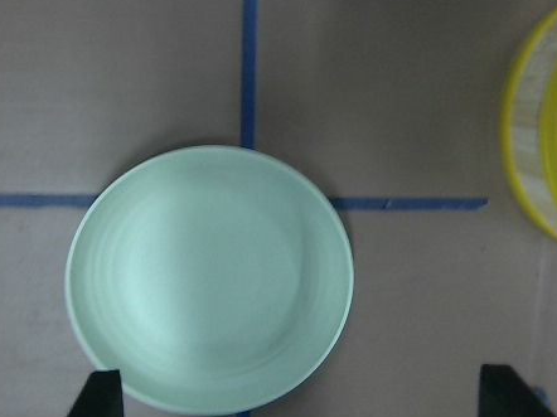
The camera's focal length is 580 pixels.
- Would you say the spot at pixel (10, 227) sits under 9 inches away from the camera? Yes or no?
- No.
- Let me check the distance from the spot at pixel (141, 110) to the spot at pixel (231, 91). Give it in inches.
- Around 2.5 inches.
- what depth is the spot at pixel (141, 110) at
Give it in inches.
- Around 15.7 inches.
- Camera-to-spot at pixel (504, 200) range? Give it in inches.
- Around 18.1 inches.
- I want to know how far the spot at pixel (526, 48) is from the camera. Give it in inches.
- Around 16.8 inches.
- Checking: how far is the spot at pixel (10, 227) from the spot at pixel (526, 48)? Give it in inches.
- Around 15.3 inches.
